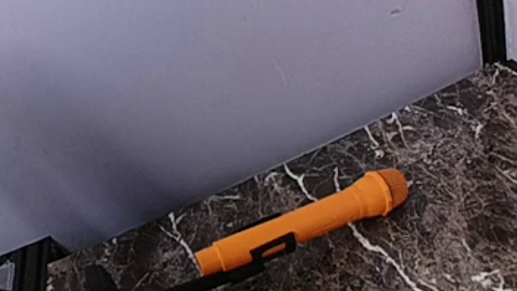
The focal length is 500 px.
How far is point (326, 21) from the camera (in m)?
0.632
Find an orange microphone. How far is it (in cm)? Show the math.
Pixel: (381, 190)
Endpoints: (202, 273), (404, 180)
Span in pixels = sqrt((404 - 202)^2 + (273 - 180)^2) = 222 px
Real span: about 22.8 cm
Distance = focal length * real span / span in pixels = 500 * 22.8 / 222 = 51.4 cm
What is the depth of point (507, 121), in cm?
56.9
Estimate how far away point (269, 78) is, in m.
0.651
